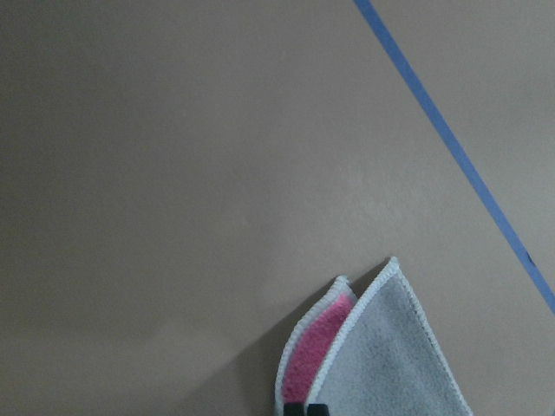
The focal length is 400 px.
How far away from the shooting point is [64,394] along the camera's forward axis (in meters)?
0.16

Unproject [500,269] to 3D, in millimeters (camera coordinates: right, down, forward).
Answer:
(151, 40, 272)

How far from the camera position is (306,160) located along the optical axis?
0.21 meters

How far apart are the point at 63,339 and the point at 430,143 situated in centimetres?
22.3

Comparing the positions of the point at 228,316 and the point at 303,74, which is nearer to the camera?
the point at 228,316

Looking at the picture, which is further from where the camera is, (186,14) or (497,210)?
(497,210)

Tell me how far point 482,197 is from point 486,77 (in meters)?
0.08

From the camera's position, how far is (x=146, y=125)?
0.587 ft

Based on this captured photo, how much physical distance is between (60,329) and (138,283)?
3.4 cm

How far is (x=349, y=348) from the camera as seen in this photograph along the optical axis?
21.2 centimetres

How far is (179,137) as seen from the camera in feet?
0.61

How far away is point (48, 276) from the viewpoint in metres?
0.16

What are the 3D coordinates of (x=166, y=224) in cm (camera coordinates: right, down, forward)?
(-5.0, 0.7, 18.1)

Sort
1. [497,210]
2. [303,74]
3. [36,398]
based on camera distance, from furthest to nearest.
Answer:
[497,210], [303,74], [36,398]

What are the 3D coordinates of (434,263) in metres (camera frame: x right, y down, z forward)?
(0.096, 0.033, 0.247)

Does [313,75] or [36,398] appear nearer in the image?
[36,398]

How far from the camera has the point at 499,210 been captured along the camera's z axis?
27.5cm

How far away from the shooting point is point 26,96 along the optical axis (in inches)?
6.29

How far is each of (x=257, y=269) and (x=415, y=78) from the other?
0.507 feet

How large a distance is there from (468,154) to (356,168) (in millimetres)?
91

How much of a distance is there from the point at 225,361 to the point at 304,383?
4.2 centimetres

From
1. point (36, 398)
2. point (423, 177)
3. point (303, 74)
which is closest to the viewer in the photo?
point (36, 398)

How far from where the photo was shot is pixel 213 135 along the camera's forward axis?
0.19 metres
